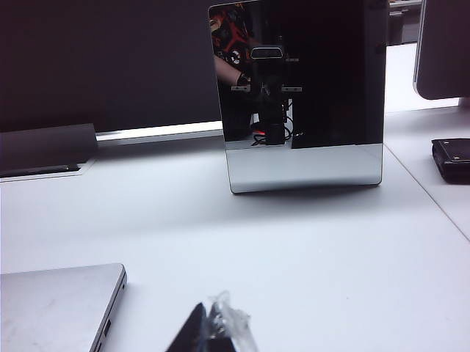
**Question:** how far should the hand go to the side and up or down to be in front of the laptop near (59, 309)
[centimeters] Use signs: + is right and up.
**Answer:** (-14.5, -16.3)

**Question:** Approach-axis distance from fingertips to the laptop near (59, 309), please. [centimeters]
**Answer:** 11.6

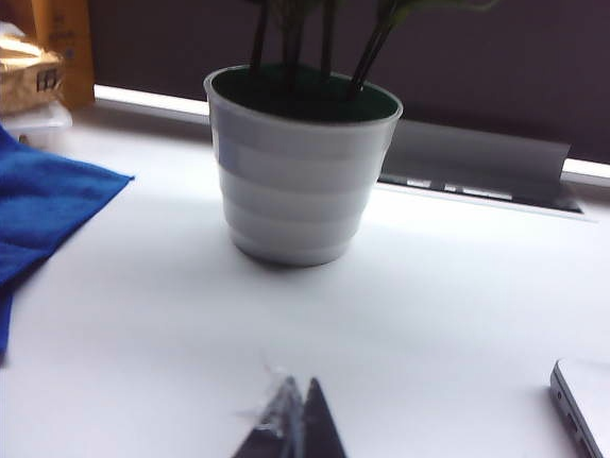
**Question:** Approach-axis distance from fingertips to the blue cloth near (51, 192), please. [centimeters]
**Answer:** 32.1

